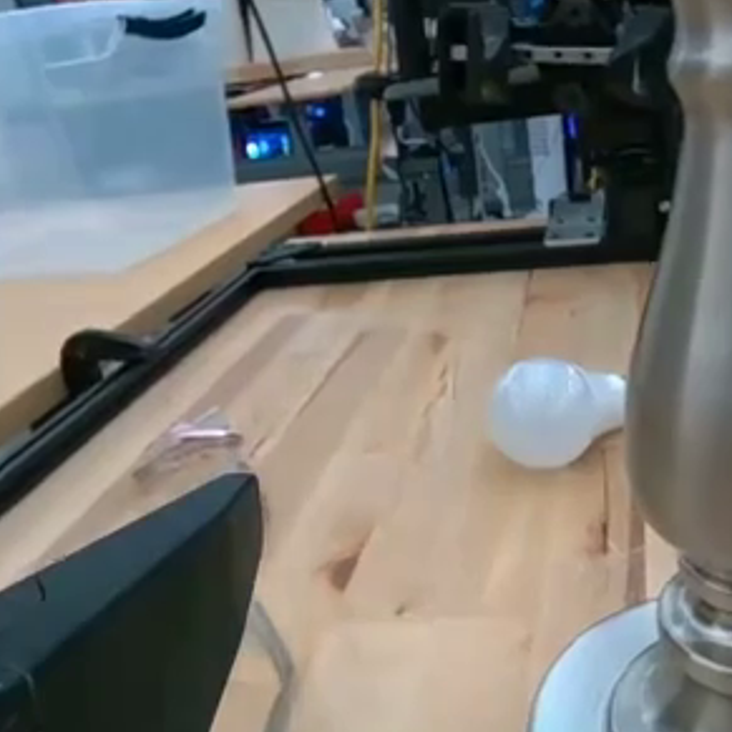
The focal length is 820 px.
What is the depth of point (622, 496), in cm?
37.4
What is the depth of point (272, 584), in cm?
35.3
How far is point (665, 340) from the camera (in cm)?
16.3
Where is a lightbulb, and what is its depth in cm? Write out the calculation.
Position in the image: (557, 408)
Edge pixels: (557, 360), (557, 466)
Apparent size = 466 - 360 = 106 px
Actual size ≈ 5.4 cm
Depth = focal length × actual size / apparent size = 820 × 5.4 / 106 = 41.8 cm
